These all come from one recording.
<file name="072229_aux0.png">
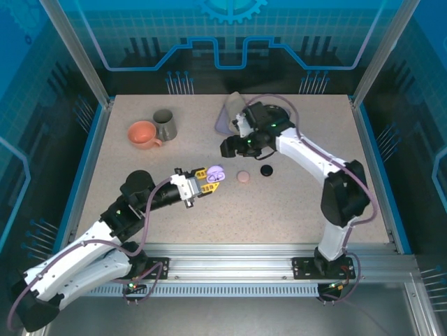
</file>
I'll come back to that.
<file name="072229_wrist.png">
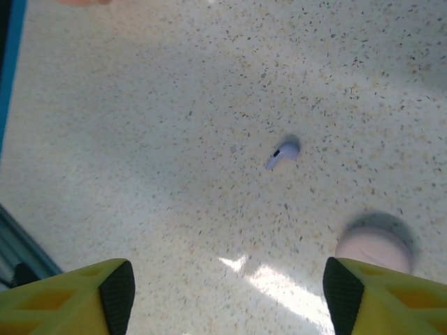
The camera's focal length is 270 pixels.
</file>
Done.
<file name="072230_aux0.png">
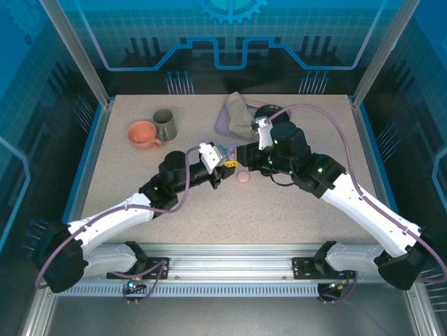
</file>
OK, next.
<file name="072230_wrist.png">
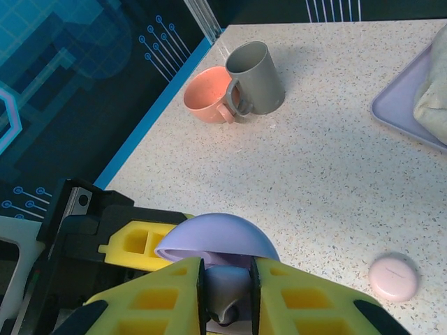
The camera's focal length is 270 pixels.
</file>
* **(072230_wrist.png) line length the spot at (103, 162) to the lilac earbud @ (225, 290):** 73 centimeters
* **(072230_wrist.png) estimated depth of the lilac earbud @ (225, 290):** 8 centimeters
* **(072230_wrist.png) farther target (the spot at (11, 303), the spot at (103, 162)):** the spot at (103, 162)
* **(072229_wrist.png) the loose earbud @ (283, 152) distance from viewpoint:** 22 centimeters
